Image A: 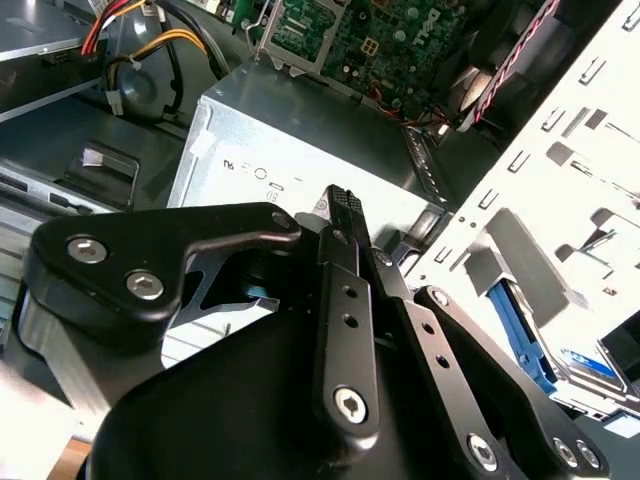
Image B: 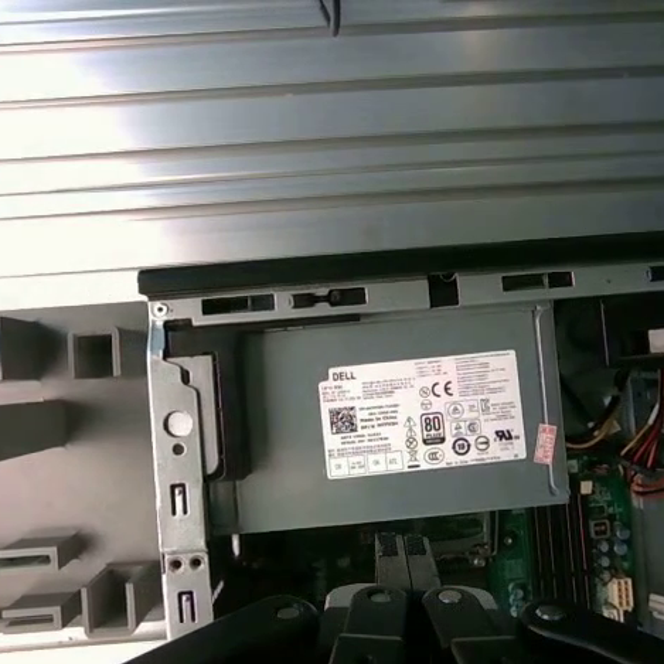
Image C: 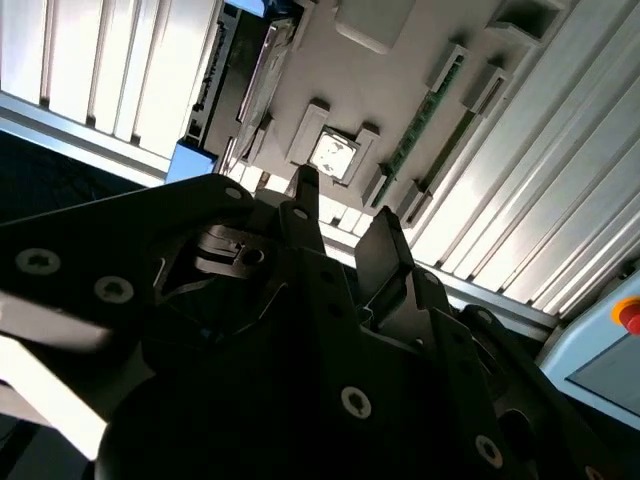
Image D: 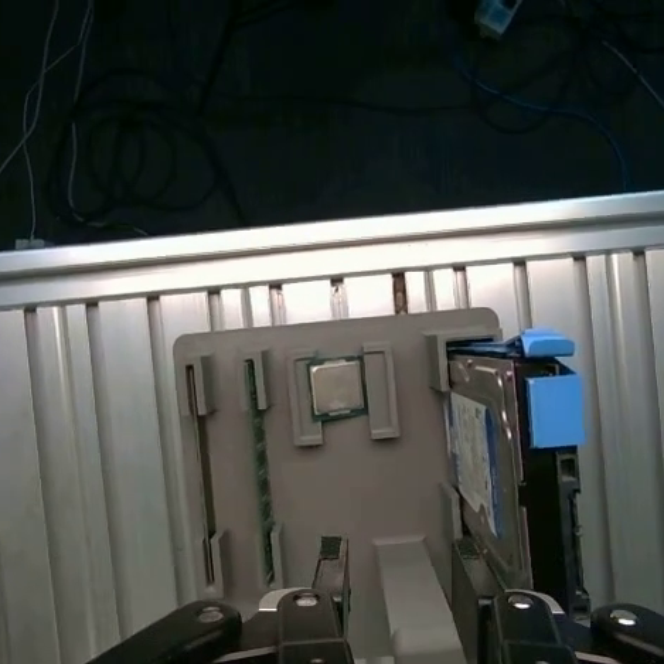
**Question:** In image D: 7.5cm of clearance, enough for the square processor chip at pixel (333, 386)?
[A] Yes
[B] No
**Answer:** [A] Yes

